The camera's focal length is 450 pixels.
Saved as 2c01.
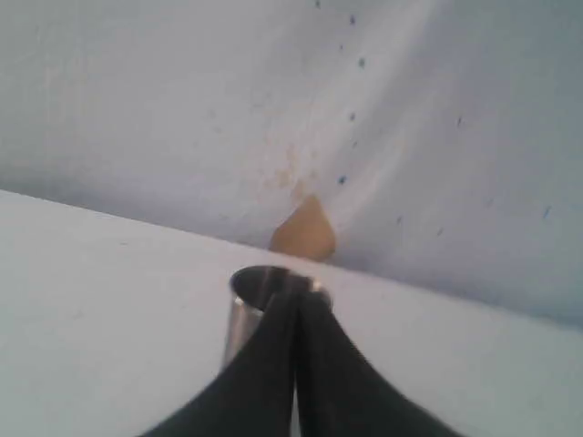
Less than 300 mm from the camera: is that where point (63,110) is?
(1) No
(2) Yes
(1)
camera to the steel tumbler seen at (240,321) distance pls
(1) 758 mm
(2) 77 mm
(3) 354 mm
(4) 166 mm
(3)
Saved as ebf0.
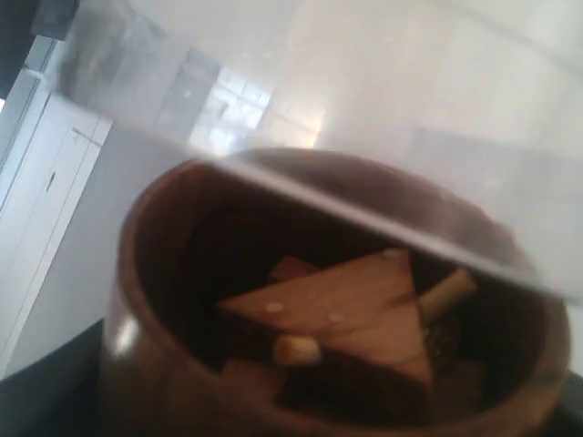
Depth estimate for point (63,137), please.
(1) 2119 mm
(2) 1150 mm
(1)
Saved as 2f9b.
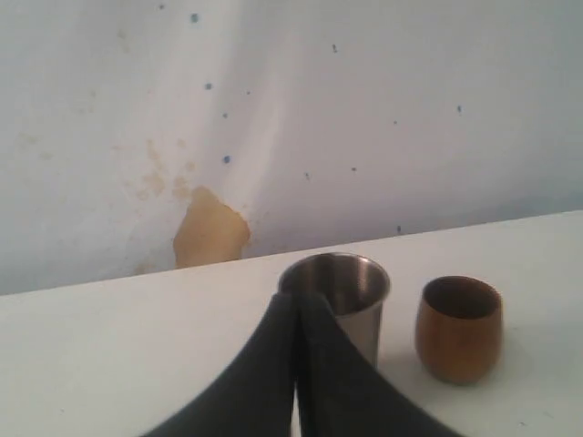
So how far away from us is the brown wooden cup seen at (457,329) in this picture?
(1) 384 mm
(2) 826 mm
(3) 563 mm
(1)
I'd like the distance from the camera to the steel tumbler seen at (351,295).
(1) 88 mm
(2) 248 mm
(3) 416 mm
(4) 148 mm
(3)
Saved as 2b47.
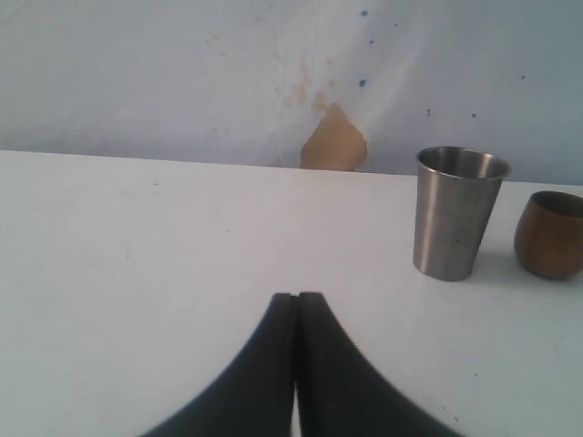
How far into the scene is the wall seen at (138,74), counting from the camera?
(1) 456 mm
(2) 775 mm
(2)
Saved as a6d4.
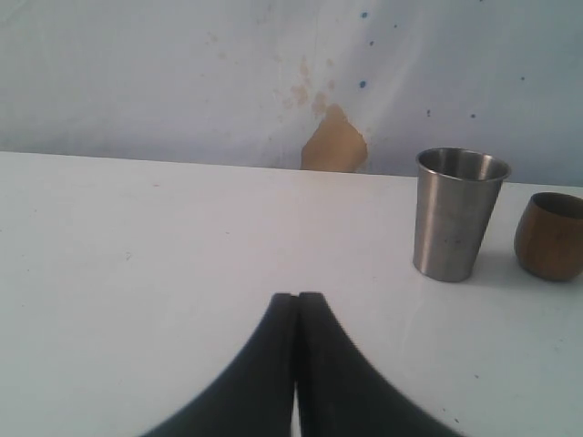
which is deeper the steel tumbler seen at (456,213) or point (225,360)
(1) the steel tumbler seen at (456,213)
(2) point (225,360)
(1)
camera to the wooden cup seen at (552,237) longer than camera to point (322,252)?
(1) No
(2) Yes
(1)
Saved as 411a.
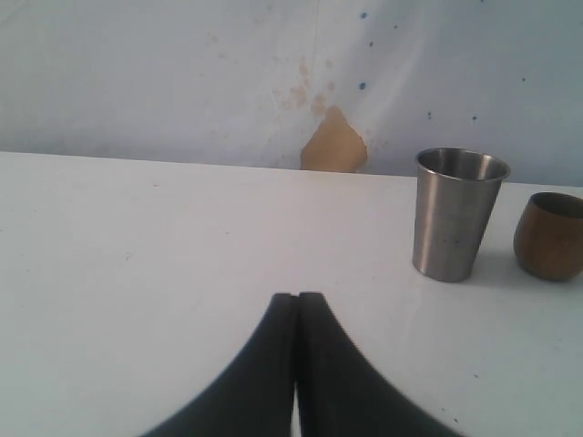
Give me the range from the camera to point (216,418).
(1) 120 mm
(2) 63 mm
(2)
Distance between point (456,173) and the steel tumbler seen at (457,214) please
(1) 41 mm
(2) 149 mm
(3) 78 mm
(3)
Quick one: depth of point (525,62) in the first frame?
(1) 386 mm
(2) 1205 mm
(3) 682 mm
(3)
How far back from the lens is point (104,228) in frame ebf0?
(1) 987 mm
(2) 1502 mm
(2)
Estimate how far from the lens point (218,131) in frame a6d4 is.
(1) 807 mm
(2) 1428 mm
(1)
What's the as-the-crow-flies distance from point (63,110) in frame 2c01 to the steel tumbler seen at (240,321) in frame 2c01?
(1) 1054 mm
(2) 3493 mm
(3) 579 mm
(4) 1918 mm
(3)
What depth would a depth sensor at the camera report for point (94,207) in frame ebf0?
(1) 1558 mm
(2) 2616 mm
(1)
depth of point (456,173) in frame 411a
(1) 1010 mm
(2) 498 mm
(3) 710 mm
(2)
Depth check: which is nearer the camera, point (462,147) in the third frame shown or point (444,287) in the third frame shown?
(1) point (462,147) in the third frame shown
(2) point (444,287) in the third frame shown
(2)
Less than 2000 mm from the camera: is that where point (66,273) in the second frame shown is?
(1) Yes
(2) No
(1)
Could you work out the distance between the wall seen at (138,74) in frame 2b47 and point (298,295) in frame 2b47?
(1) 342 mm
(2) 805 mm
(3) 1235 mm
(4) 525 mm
(4)
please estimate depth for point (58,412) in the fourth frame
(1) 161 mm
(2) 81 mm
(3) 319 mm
(3)
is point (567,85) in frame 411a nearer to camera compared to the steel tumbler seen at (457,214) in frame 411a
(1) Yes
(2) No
(2)
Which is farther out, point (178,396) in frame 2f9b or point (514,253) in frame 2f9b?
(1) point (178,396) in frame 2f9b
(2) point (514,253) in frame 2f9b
(2)
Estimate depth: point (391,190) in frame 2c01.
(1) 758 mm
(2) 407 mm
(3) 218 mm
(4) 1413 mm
(1)
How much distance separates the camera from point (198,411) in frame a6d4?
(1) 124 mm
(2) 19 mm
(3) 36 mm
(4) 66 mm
(4)
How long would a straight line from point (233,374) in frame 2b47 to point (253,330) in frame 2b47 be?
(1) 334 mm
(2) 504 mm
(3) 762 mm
(1)
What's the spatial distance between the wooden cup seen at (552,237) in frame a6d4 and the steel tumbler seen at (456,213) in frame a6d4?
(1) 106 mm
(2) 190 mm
(1)
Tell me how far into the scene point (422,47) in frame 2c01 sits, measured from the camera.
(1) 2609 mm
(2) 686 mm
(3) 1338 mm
(2)
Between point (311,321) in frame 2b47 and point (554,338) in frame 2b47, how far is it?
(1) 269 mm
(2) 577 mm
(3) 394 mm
(3)
